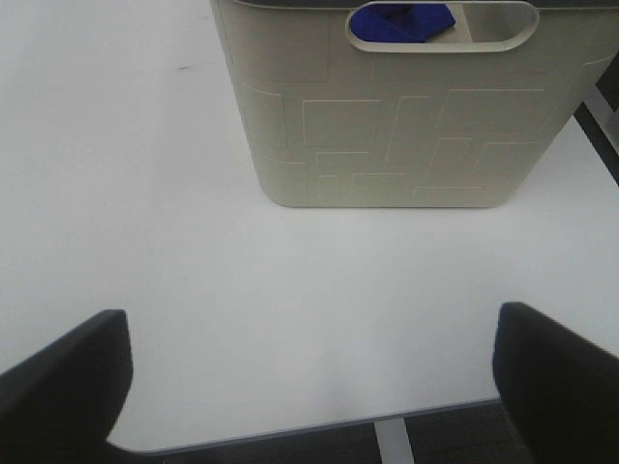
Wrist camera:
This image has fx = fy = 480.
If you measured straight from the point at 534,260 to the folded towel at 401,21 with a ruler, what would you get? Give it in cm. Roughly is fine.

26 centimetres

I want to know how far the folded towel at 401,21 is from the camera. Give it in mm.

478 millimetres

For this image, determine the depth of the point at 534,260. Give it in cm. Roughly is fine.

37 centimetres

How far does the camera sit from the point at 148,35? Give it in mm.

516 millimetres

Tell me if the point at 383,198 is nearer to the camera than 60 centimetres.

yes

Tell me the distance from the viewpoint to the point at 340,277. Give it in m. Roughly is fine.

0.36 metres

